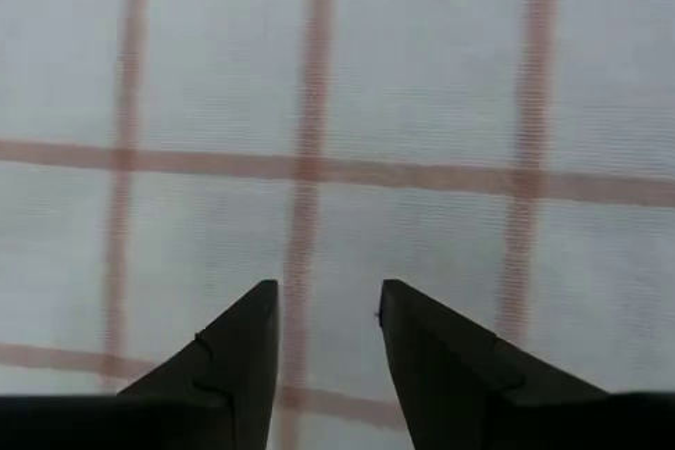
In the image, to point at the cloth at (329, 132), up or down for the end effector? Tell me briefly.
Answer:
The gripper should go up.
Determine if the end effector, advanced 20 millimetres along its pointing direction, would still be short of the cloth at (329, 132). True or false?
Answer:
true
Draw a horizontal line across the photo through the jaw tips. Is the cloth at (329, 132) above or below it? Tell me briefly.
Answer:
In the photo, the cloth at (329, 132) is above the jaw tips.
